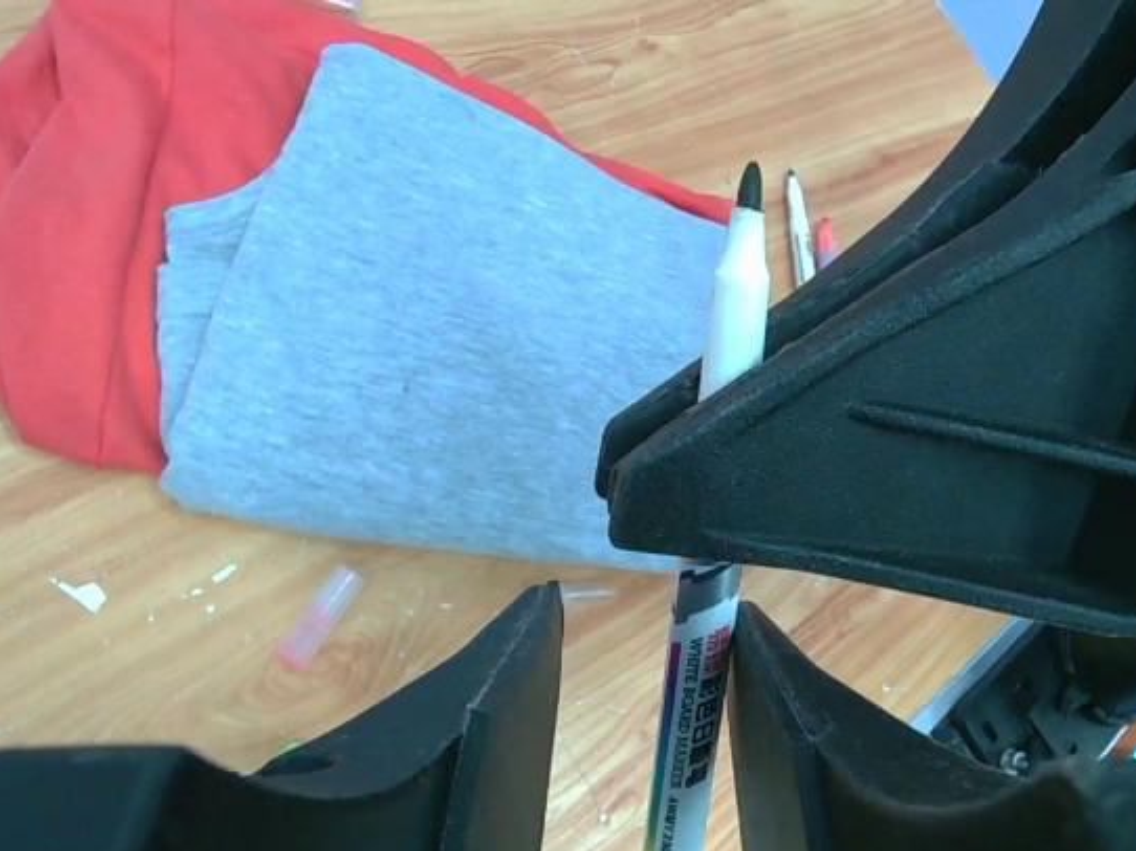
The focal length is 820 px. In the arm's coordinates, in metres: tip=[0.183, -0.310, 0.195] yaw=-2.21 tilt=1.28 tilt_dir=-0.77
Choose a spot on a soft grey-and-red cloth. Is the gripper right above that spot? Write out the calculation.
Soft grey-and-red cloth: pixel (422, 315)
Where the gripper would land: (639, 612)
Gap right in the image: about -0.035 m
Gap up in the image: about 0.141 m
Image right, in the arm's axes = (cos(yaw), sin(yaw)) = (cos(-2.21), sin(-2.21)) = (-0.597, -0.803)
Image up, in the arm's axes = (-sin(yaw), cos(yaw)) = (0.803, -0.597)
Move = gap right * image right + gap up * image up = -0.035 * (-0.597, -0.803) + 0.141 * (0.803, -0.597) = (0.134, -0.056) m
Goal = tip + move = (0.183, -0.310) + (0.134, -0.056) = (0.317, -0.366) m
Distance to move = sqrt(0.134^2 + (-0.056)^2) = 0.145 m
Lined up (within 0.02 m)? 0.145 >= 0.02, so no
